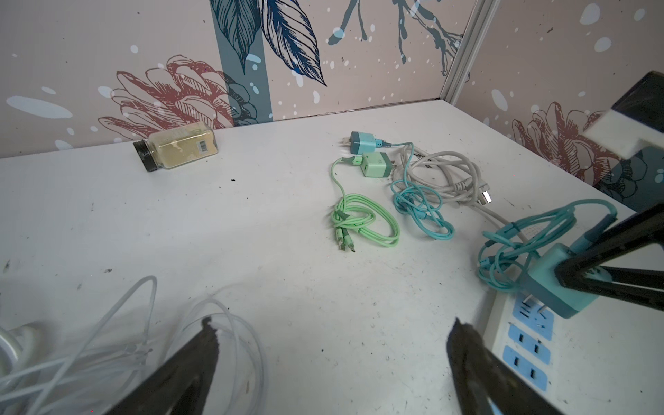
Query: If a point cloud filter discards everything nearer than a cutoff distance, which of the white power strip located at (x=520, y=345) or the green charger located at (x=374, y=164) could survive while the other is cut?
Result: the green charger
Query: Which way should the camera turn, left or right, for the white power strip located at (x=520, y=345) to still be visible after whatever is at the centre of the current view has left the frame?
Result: right
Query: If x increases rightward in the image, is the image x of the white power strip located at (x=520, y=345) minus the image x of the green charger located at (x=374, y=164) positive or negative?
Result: positive
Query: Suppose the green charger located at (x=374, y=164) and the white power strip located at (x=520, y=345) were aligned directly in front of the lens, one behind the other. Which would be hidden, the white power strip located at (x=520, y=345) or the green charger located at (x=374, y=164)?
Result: the green charger
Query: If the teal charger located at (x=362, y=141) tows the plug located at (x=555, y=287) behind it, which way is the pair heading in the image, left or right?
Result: left
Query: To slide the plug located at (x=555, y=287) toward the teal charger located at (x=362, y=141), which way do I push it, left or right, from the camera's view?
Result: left
